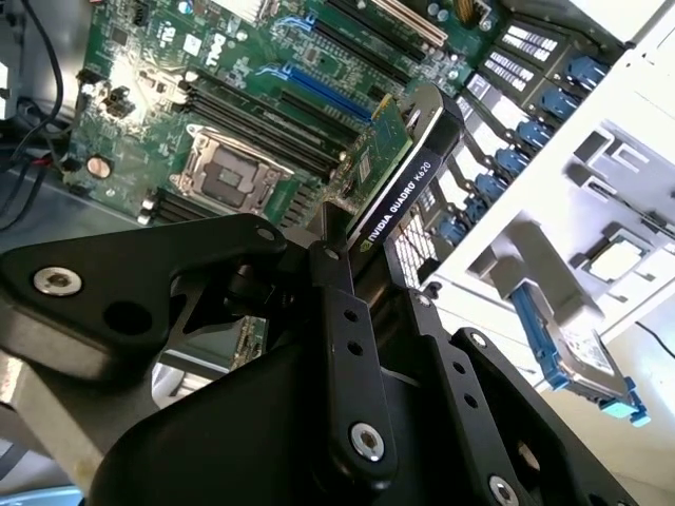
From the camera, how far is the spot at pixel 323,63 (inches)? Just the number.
13.5
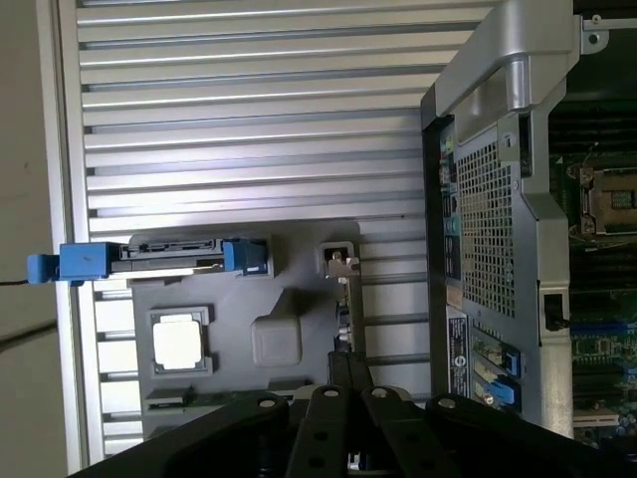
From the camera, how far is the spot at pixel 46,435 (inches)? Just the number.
47.1
